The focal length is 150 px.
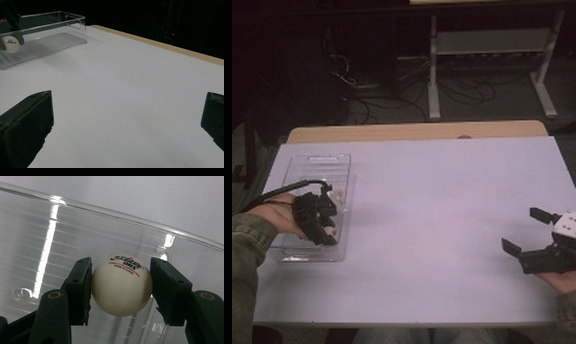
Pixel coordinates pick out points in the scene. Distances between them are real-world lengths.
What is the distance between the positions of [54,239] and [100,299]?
7.7 cm

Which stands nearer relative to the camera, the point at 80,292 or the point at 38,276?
the point at 80,292

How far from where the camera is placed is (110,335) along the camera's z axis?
0.148 m

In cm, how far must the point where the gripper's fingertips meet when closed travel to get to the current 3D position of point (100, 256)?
3.2

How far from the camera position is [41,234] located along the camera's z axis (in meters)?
0.134

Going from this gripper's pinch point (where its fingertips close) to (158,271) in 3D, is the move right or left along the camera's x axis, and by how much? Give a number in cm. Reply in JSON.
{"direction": "right", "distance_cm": 2.0}

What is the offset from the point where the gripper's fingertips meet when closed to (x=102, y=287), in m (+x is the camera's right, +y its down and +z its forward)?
(-0.012, 0.009, -0.025)

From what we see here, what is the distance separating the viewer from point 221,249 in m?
0.141

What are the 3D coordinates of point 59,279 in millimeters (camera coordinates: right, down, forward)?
(-49, 18, 140)

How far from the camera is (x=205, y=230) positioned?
0.138 metres

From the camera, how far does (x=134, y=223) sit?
136 millimetres

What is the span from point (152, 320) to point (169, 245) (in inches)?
2.89

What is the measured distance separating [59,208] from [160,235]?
0.308 feet

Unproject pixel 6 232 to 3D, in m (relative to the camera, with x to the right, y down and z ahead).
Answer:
(-0.096, -0.025, 0.134)

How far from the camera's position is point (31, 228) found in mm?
134

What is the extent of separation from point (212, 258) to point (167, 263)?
76 mm

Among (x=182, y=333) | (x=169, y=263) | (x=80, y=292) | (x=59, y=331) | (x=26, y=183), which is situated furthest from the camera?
(x=182, y=333)

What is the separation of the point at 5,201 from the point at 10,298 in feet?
0.296

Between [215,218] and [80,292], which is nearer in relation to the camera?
[80,292]

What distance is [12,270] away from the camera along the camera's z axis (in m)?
0.138

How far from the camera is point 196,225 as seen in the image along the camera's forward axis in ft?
0.451

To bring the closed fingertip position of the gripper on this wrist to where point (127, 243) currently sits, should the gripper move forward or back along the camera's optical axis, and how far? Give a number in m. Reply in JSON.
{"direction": "forward", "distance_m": 0.025}

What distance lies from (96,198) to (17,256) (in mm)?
90

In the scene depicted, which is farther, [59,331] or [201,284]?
[201,284]

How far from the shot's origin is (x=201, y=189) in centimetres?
13.4

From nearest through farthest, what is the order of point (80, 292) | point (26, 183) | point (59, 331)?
point (59, 331)
point (80, 292)
point (26, 183)

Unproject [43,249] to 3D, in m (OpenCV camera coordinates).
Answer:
(-0.062, -0.010, 0.136)
